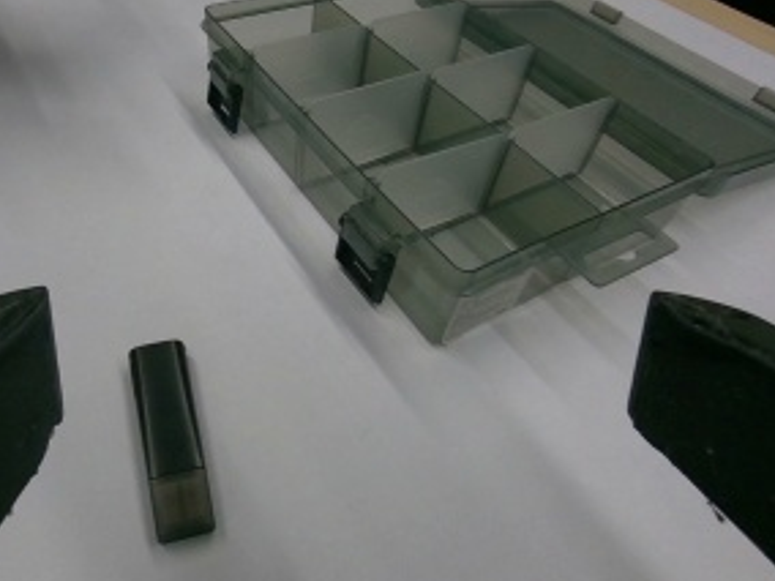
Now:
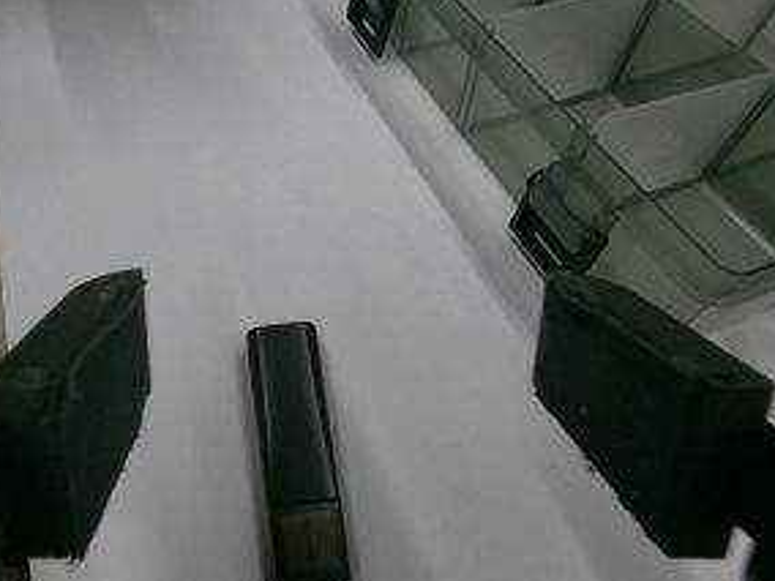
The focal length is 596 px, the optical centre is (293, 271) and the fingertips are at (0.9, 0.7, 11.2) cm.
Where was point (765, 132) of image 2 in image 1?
[510, 176]
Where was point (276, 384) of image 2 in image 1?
[152, 388]
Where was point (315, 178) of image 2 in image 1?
[183, 231]
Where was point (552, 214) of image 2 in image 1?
[357, 243]
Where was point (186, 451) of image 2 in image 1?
[85, 449]
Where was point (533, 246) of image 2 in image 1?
[353, 271]
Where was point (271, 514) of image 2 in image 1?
[151, 489]
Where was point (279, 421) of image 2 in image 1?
[156, 415]
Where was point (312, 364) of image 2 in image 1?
[181, 371]
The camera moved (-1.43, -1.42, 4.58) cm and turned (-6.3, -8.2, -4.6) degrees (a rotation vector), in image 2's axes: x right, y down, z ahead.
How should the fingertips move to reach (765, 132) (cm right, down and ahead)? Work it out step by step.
In image 1: (510, 176)
Lens distortion: small
With the camera's turn undone = (510, 176) rotated by (6.3, 8.2, 4.6) degrees = (630, 122)
Disparity in x = 630 - 765 = -135 px
Pixels from centre = 630 - 293 = 337 px
Depth = (focal length × move right - pixels from centre × move ahead) / disparity = (596 × (-1.43) - 337 × 4.58) / (-135) = (-852.28 - 1543.46) / (-135) = -2395.74 / (-135) = 17.7 cm
Right of the camera ≈ 14.2 cm
Down from the camera ≈ -4.2 cm
From the fingertips = (right, down, depth) - fingertips = (14.2, -4.2, 17.7) - (0.9, 0.7, 11.2) = (13.3, -4.9, 6.5) cm
Is that point where the fingertips would close? no
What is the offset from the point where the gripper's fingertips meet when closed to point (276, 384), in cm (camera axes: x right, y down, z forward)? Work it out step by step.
In image 1: (152, 388)
Lens distortion: small
With the camera's turn undone = (152, 388) rotated by (6.3, 8.2, 4.6) degrees = (235, 311)
Disparity in y = 311 - 384 = -73 px
Pixels from centre = 311 - 271 = 40 px
Depth = (focal length × move down - pixels from centre × move ahead) / disparity = (596 × (-1.42) - 40 × 4.58) / (-73) = (-846.32 - 183.2) / (-73) = -1029.52 / (-73) = 14.1 cm
Right of the camera = (x - centre x) × depth / focal length = (276 - 293) × 14.1 / 596 = -0.4 cm
Down from the camera = (y - centre y) × depth / focal length = (384 - 271) × 14.1 / 596 = 2.7 cm
From the fingertips = (right, down, depth) - fingertips = (-0.4, 2.7, 14.1) - (0.9, 0.7, 11.2) = (-1.3, 2.0, 2.9) cm
Is that point where the fingertips would close? no
